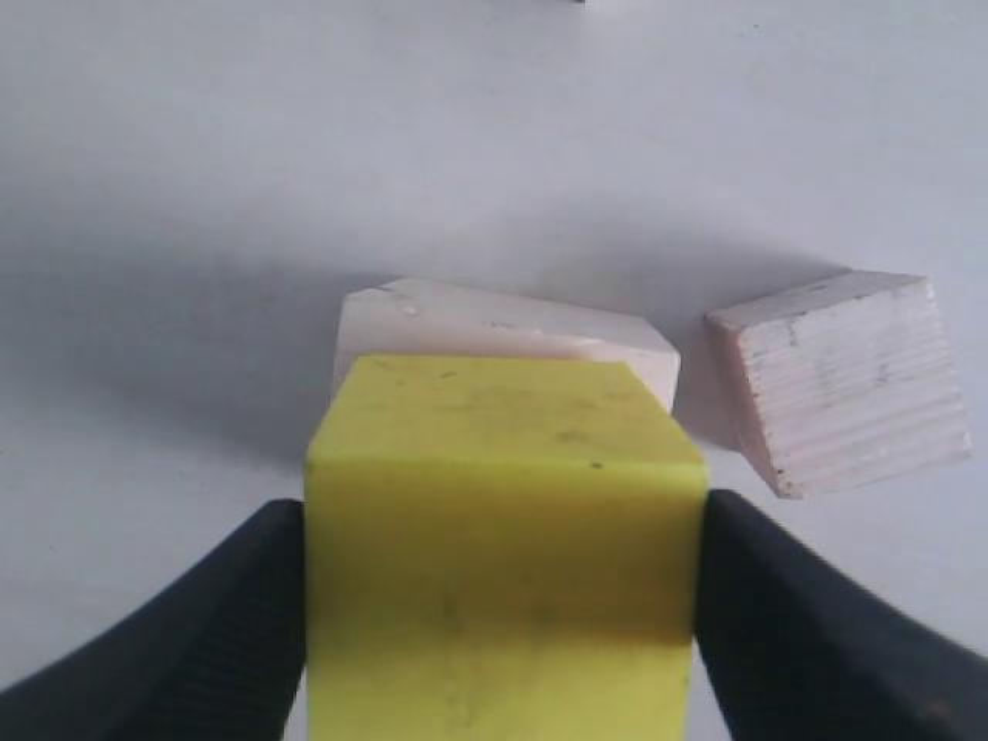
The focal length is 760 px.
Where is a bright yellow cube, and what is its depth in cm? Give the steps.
Position in the image: (505, 508)
Endpoints: (307, 548), (698, 548)
Size in pixels = 698 - 307 = 391 px
Real size ≈ 5.2 cm
Depth = focal length × real size / size in pixels = 760 × 5.2 / 391 = 10.1 cm
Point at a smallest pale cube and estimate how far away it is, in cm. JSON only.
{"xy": [839, 374], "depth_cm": 20.1}
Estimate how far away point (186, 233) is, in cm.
26.4
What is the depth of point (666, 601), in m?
0.107
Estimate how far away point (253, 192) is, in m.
0.259
